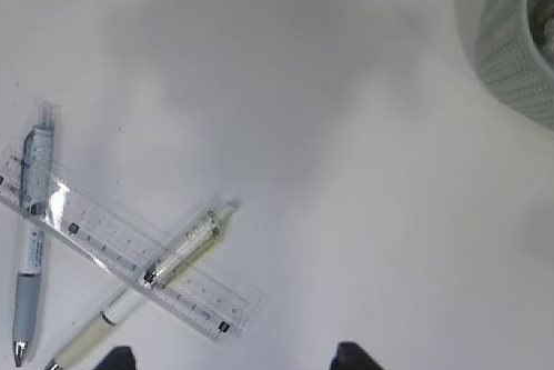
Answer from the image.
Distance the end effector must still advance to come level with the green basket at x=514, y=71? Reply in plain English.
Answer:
The fingertips would come level with the green basket after a forward move of 0.131m.
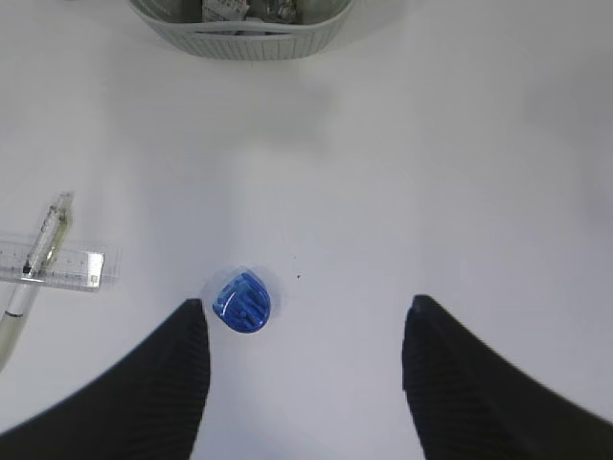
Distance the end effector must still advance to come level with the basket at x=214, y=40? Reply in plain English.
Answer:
The fingertips would come level with the basket after a forward move of 0.212m.
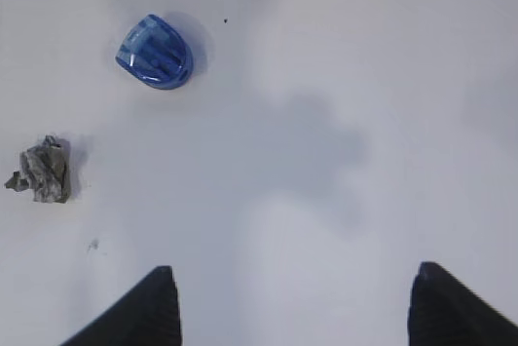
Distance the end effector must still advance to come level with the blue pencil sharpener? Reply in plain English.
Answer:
The fingertips would come level with the blue pencil sharpener after a forward move of 0.187m.
